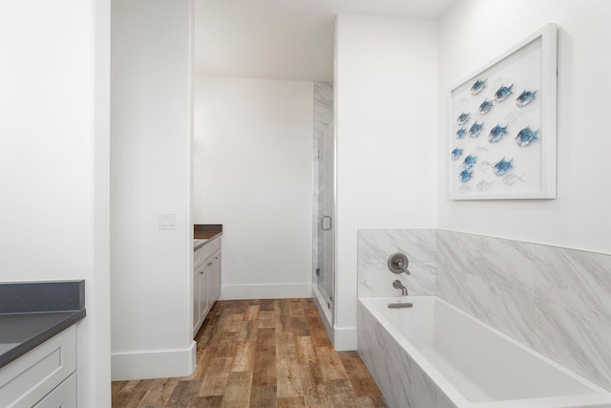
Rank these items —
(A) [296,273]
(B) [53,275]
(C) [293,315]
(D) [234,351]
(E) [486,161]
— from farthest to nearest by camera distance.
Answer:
(A) [296,273]
(C) [293,315]
(D) [234,351]
(E) [486,161]
(B) [53,275]

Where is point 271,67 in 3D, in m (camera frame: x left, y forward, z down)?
(0.39, 3.71, -1.58)

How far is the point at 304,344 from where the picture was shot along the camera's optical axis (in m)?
2.76

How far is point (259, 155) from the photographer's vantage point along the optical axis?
4117mm

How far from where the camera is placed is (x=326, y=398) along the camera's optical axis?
6.47ft

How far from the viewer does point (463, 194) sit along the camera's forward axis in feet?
7.63

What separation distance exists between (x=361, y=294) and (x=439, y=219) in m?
0.91

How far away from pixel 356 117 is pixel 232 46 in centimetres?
154

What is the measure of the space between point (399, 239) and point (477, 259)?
66 cm

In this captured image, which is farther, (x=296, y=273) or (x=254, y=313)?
(x=296, y=273)

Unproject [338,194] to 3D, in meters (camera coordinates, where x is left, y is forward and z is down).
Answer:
(-0.27, 2.67, -0.08)

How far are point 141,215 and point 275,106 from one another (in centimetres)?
245

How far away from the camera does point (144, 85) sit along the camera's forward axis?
2.22 metres

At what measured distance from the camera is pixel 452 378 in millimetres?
2074

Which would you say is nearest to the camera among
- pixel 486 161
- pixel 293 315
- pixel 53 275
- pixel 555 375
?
pixel 53 275

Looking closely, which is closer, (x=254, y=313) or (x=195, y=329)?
(x=195, y=329)

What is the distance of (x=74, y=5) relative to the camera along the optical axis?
1.13 meters

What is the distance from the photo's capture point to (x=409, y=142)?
271cm

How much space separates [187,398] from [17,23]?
205cm

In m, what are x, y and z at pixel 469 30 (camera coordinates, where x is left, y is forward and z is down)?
(-1.17, 2.30, -1.25)

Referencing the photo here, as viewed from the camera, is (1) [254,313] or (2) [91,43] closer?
(2) [91,43]

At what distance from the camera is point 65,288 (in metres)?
1.11

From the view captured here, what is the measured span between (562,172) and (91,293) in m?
2.10
